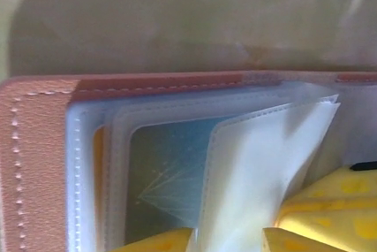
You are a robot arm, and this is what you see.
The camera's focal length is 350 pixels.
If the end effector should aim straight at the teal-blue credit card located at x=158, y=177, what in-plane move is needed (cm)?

1.7cm left, 1.7cm up.

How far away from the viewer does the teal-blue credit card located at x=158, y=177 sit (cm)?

Approx. 8.5cm.

